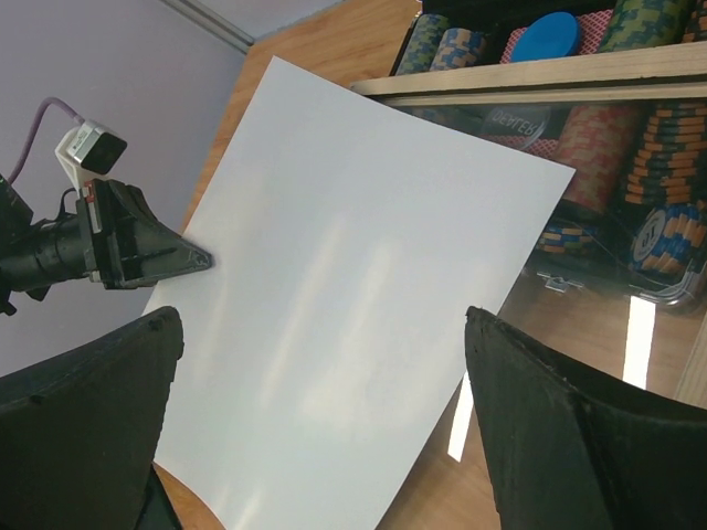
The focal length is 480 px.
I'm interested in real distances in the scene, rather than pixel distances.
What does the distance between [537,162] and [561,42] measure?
108 mm

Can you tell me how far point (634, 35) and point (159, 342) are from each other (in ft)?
0.960

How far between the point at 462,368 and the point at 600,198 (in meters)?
0.125

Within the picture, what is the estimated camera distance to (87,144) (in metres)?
0.432

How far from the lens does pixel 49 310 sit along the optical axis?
2.857ft

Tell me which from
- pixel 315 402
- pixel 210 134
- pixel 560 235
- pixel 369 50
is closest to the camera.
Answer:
pixel 560 235

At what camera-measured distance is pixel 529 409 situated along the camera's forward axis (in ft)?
0.313

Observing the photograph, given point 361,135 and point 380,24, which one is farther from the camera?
point 380,24

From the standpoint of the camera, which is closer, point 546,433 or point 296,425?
point 546,433

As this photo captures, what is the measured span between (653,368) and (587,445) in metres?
0.215

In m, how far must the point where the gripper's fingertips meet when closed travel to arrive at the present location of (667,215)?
0.187

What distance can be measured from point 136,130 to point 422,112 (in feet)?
2.315

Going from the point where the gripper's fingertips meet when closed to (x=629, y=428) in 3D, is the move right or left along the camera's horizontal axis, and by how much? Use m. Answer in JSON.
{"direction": "right", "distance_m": 0.047}

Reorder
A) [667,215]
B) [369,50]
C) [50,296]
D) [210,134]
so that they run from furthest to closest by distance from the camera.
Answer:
[210,134] > [50,296] > [369,50] > [667,215]

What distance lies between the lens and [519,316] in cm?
31.2

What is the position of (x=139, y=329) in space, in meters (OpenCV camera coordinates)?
(-0.055, 0.017, 0.120)

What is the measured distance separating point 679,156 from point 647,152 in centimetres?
1.5

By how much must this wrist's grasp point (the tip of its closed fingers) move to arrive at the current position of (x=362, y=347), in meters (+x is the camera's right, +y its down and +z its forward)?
(0.018, 0.043, 0.198)

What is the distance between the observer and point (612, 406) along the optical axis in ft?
0.235

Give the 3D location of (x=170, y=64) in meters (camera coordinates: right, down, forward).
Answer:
(-0.354, -0.388, 0.898)

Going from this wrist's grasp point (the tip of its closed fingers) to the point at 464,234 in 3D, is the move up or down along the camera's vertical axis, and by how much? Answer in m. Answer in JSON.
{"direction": "up", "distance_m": 0.037}

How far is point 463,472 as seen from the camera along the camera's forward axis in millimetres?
310

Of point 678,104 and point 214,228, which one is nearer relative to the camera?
point 678,104

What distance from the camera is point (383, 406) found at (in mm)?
329

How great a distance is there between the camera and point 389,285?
13.45 inches

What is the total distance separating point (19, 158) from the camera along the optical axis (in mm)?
792

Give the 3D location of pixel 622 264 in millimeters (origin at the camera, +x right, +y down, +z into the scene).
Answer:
(136, 0, 243)
